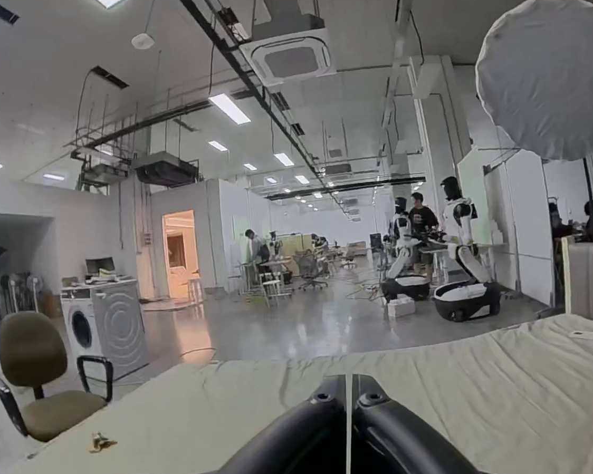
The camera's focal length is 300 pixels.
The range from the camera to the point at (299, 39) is 295 centimeters.
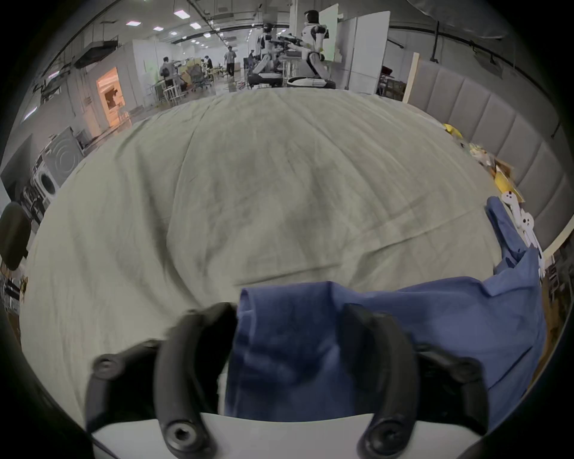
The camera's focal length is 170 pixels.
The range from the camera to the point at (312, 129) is 25 centimeters.
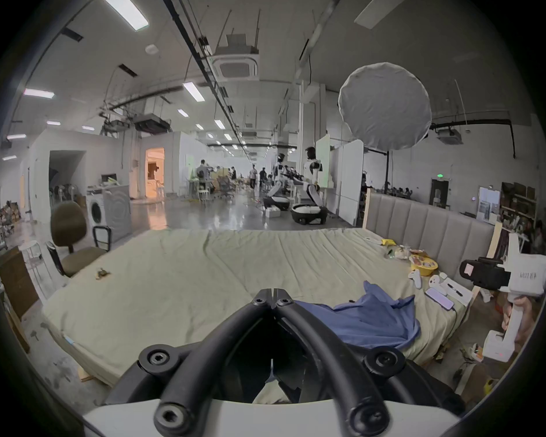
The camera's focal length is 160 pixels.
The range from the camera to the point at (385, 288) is 57 centimeters.
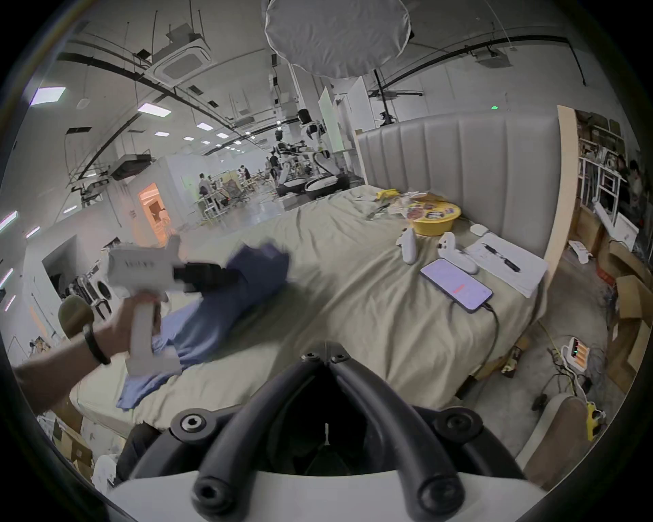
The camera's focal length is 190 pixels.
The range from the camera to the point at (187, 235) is 486 centimeters.
